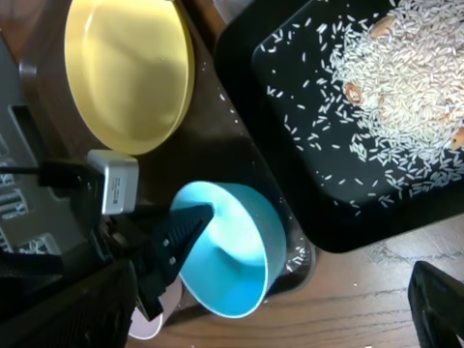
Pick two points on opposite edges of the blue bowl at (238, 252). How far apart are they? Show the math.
Physical size ≈ 11.6 cm
Edge pixels: (223, 182), (241, 317)
Size in the image = sqrt((241 - 223)^2 + (317 - 182)^2) = 136 px
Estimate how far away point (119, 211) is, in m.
0.234
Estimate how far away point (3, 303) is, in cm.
18.7
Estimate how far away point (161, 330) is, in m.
0.426
